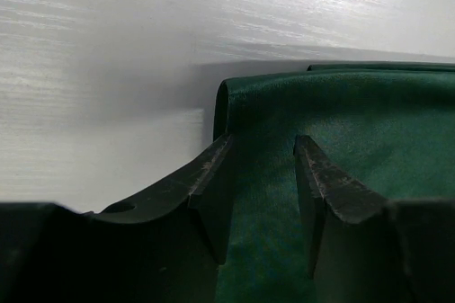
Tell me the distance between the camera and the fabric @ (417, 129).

about 0.222 m

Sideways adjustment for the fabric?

0.094 m to the right

